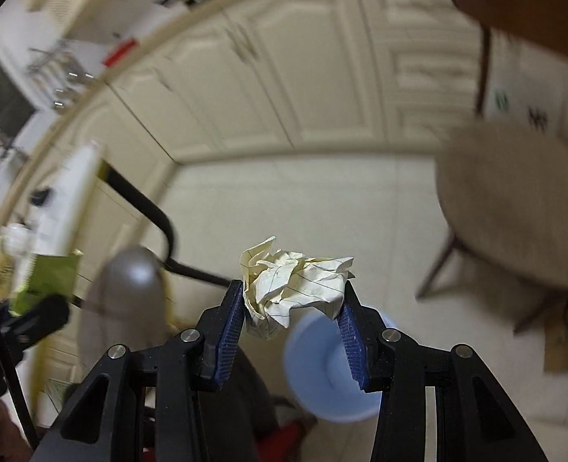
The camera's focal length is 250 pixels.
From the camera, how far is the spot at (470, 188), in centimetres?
35.0
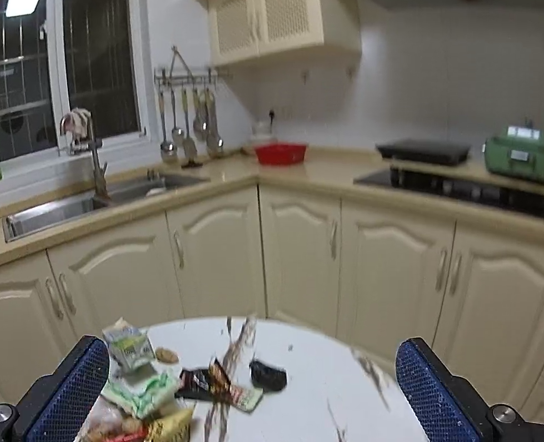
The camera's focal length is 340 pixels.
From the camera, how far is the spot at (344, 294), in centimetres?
126.9
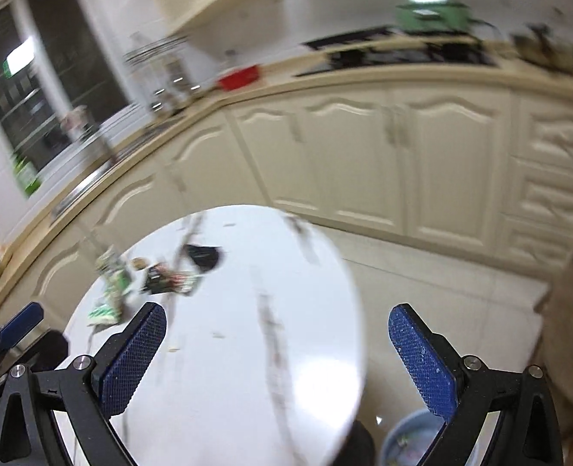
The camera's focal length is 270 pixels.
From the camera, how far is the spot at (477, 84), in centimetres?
51.8
